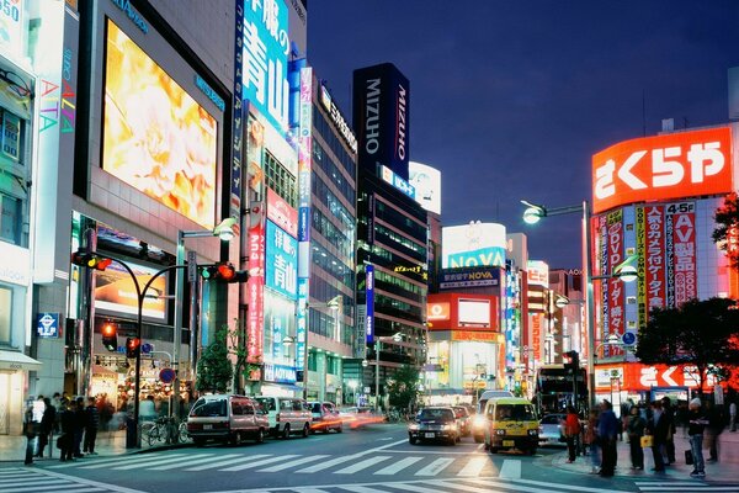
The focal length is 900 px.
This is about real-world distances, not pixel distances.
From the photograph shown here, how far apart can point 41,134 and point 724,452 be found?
29044mm

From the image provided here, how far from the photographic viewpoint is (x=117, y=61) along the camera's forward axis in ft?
150

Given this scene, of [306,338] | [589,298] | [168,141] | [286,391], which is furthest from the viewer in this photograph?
[286,391]

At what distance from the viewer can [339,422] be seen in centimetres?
4841

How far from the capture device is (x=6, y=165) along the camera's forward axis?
3516cm

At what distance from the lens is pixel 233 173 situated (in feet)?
204

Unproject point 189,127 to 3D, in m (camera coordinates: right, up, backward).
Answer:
(-11.03, 7.26, -54.97)

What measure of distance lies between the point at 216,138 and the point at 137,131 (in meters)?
12.5

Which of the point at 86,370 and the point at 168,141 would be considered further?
the point at 168,141

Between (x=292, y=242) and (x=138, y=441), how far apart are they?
47660mm

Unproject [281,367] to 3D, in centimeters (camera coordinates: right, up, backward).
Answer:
(-714, -984, -7294)

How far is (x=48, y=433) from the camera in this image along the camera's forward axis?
2473cm

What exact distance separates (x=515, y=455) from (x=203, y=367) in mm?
25492

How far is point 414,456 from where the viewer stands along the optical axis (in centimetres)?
2795

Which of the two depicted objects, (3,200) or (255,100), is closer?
(3,200)

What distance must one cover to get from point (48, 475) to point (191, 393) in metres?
24.5

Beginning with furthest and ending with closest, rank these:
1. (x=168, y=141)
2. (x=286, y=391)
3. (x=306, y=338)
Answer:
1. (x=286, y=391)
2. (x=306, y=338)
3. (x=168, y=141)

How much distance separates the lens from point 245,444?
3422 centimetres

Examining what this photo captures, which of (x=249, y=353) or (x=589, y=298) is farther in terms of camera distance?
(x=249, y=353)

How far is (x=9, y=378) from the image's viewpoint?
3541 cm

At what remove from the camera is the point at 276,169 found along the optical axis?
7225 cm

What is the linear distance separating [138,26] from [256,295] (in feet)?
72.8

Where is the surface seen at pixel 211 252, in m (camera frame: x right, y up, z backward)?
(-10.40, -0.36, -59.12)
